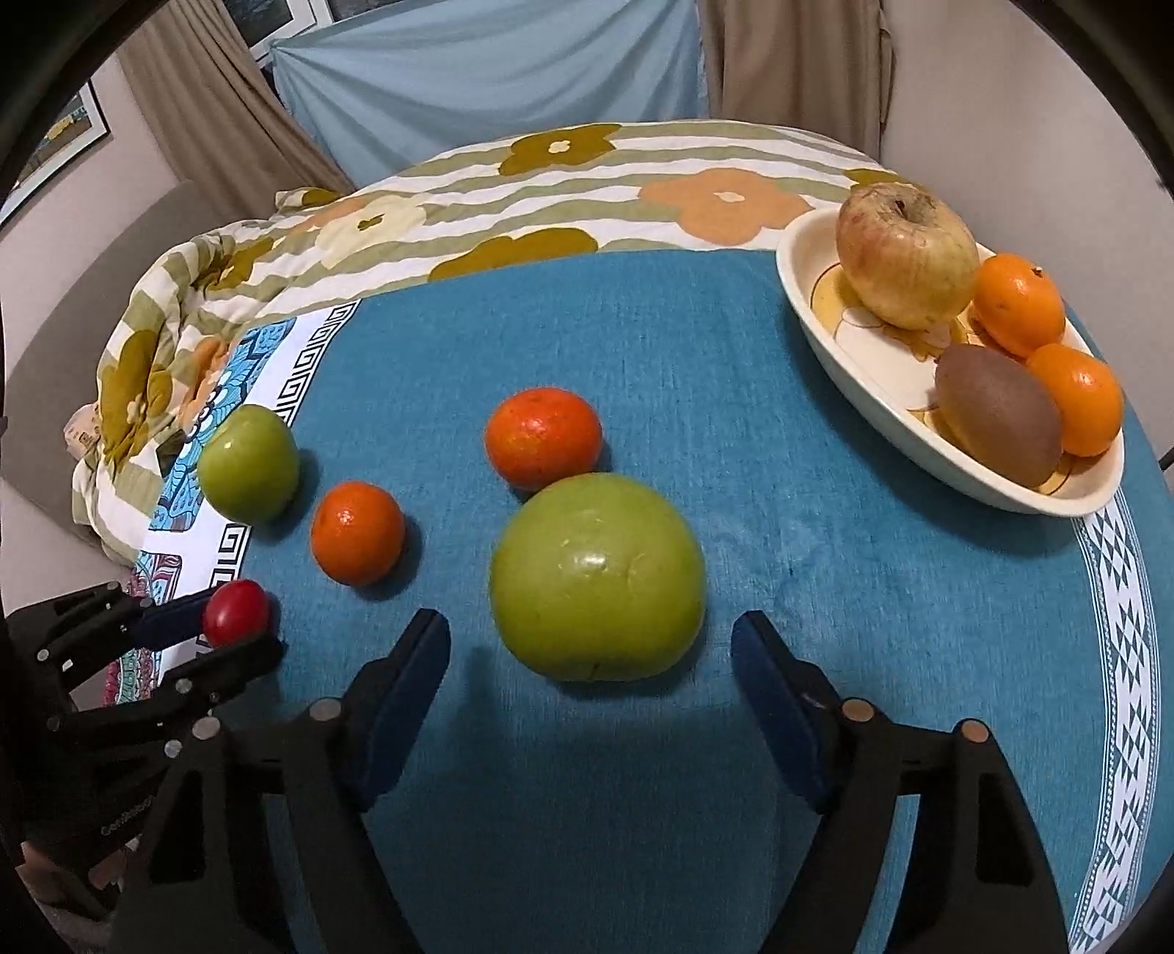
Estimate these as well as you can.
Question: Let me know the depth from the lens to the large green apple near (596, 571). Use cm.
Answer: 9.3

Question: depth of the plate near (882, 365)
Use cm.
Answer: 15.7

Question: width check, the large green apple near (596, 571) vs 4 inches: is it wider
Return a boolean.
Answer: False

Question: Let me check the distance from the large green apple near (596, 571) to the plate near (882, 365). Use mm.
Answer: 158

